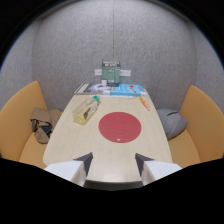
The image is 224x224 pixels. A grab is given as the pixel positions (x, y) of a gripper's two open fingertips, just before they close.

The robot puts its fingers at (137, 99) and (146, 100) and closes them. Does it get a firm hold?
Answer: No

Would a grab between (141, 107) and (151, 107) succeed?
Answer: Yes

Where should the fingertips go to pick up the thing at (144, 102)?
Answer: [[140, 105], [150, 105]]

